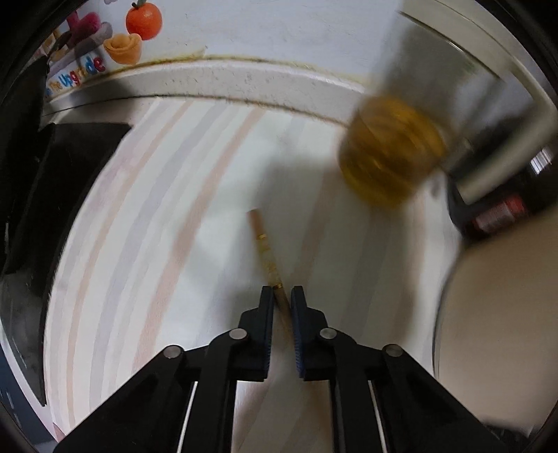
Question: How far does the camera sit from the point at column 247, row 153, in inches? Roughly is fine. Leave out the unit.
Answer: 6

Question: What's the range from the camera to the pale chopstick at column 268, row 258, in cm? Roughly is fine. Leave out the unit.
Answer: 12

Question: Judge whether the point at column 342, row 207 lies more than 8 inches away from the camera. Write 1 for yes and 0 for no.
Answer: 0

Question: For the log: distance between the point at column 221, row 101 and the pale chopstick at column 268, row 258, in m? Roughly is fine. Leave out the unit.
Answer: 0.15

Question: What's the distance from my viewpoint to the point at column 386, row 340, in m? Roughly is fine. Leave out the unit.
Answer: 0.11

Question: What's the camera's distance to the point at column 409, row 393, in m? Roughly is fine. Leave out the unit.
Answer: 0.04

